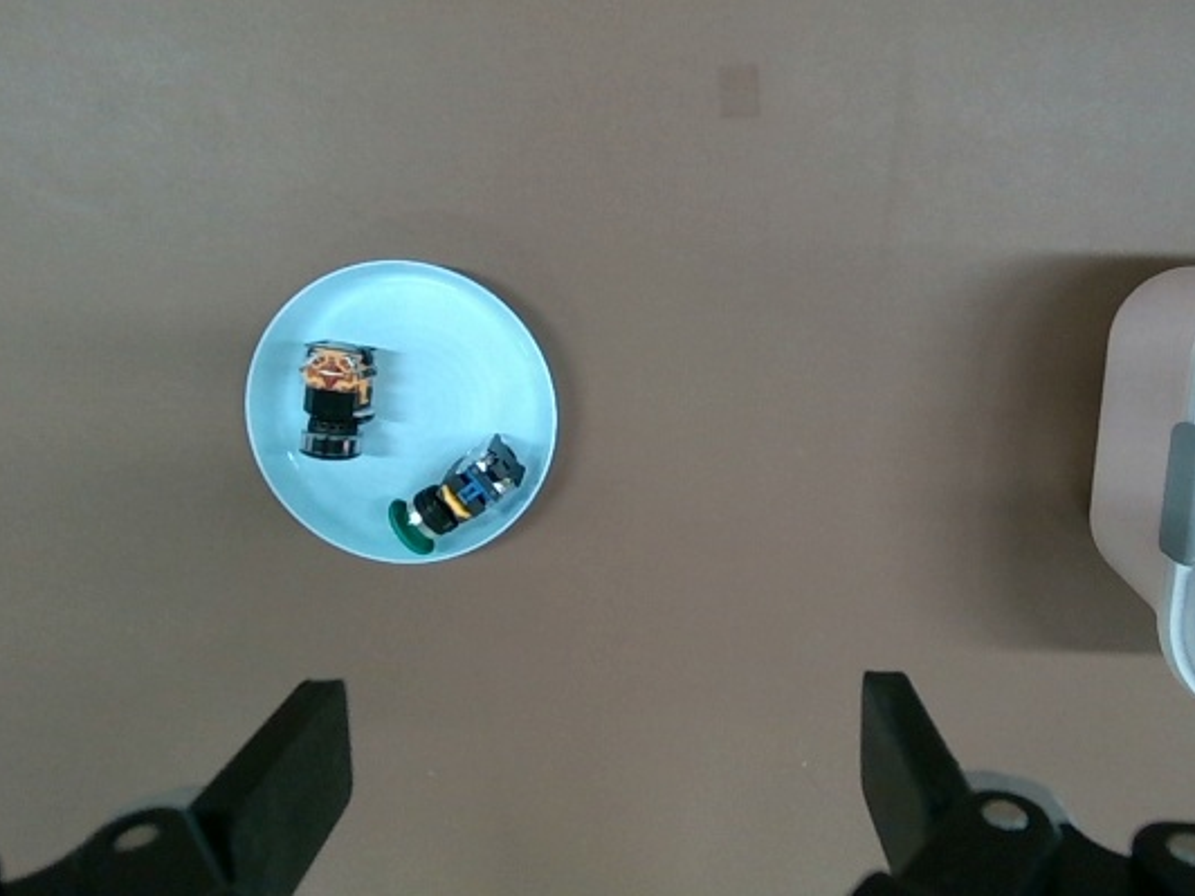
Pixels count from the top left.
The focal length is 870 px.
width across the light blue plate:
19 cm
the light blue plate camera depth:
53 cm
